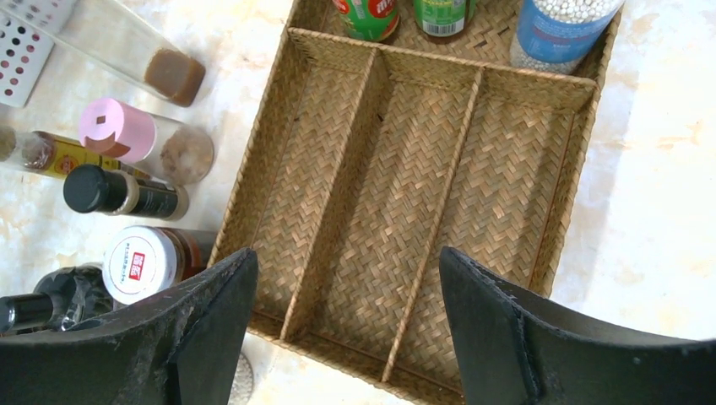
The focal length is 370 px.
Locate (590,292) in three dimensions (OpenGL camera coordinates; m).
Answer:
(0.185, -0.070, -0.288)

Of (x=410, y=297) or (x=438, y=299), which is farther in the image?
(x=438, y=299)

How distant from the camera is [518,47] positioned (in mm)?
289

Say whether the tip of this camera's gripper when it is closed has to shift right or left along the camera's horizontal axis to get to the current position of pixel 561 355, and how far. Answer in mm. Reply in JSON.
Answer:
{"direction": "right", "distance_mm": 39}

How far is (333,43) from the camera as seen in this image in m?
0.310

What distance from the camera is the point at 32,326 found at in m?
0.261

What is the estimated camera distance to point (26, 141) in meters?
0.290

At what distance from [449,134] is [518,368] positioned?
273mm

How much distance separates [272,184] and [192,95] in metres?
0.140

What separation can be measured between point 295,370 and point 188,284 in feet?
0.887

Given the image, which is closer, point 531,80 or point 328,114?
point 531,80

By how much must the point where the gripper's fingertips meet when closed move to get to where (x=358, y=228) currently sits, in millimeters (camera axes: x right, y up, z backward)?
(4, -1, -190)

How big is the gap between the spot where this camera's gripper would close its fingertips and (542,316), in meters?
0.083

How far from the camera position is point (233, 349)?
0.117 metres

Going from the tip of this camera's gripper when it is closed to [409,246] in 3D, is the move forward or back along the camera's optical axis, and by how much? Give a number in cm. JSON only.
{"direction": "forward", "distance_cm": 17.6}

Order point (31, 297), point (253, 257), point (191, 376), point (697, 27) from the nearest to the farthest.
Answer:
point (191, 376)
point (253, 257)
point (31, 297)
point (697, 27)

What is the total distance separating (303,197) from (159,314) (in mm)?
279

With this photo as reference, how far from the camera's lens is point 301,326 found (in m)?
0.313

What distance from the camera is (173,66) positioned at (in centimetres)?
36.5

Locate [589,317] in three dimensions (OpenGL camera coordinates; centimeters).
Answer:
(5.2, -2.6, -8.2)

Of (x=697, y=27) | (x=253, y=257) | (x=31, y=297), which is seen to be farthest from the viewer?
(x=697, y=27)

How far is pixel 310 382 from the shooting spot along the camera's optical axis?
333 mm

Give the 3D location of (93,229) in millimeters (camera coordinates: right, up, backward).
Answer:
(-304, -29, -414)

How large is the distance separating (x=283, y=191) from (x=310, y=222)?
4.3 centimetres

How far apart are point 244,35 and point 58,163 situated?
0.719 ft

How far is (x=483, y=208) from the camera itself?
1.032ft

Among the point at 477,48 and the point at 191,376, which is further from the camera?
the point at 477,48
